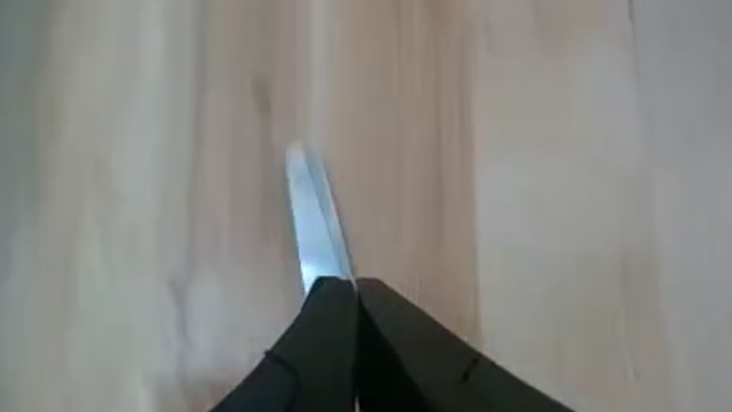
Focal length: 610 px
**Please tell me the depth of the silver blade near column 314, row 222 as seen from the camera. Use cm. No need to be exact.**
The depth is 16 centimeters.

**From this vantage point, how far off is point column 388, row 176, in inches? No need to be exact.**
It's about 7 inches away.

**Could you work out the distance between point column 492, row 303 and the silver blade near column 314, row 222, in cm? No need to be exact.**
Just about 5 centimeters.

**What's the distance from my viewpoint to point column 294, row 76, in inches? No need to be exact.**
7 inches or so.

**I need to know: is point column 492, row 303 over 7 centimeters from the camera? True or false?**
true

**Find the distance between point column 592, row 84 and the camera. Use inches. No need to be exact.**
It's about 7 inches away.

